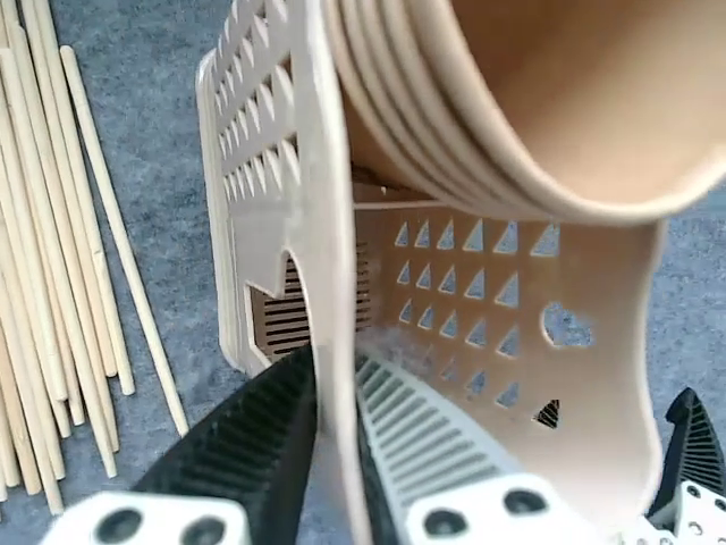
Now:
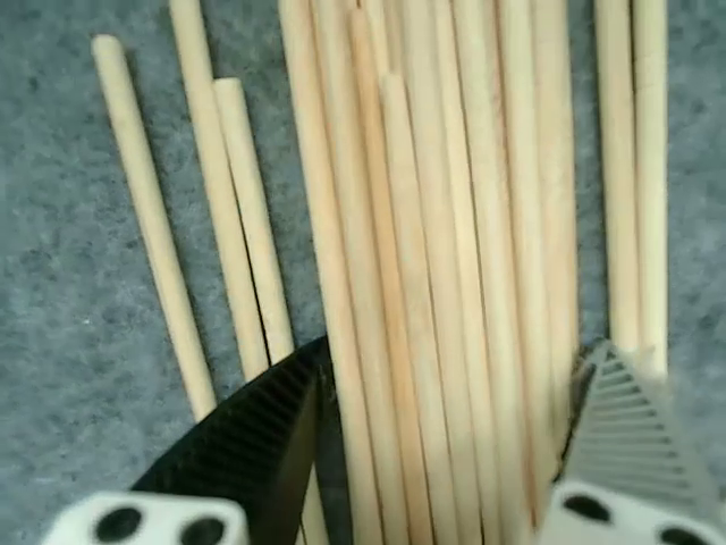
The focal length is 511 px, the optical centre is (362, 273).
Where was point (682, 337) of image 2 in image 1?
[131, 224]
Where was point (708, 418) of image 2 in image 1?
[153, 264]
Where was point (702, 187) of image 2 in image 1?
[127, 157]
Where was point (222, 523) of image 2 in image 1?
on the gripper
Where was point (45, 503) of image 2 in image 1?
out of view
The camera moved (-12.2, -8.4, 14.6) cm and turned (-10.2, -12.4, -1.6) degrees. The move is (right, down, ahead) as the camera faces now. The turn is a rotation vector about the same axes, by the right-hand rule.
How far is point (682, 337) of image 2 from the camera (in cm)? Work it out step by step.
Same point in image 1: (131, 224)
Lens distortion: small
With the camera's turn undone = (131, 224) rotated by (10.2, 12.4, 1.6) degrees = (252, 131)
Parallax in x = 252 − 682 = -430 px
Pixels from centre = 252 − 362 = -110 px
Depth = (focal length × move right − pixels from centre × move ahead) ÷ parallax = (511 × (-12.2) − (-110) × 14.6) ÷ (-430) = (-6234.2 − (-1606)) ÷ (-430) = -4628.2 ÷ (-430) = 10.8 cm
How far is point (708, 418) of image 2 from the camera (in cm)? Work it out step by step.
Same point in image 1: (153, 264)
Lens distortion: small
With the camera's turn undone = (153, 264) rotated by (10.2, 12.4, 1.6) degrees = (272, 171)
Parallax in x = 272 − 708 = -436 px
Pixels from centre = 272 − 362 = -90 px
Depth = (focal length × move right − pixels from centre × move ahead) ÷ parallax = (511 × (-12.2) − (-90) × 14.6) ÷ (-436) = (-6234.2 − (-1314)) ÷ (-436) = -4920.2 ÷ (-436) = 11.3 cm
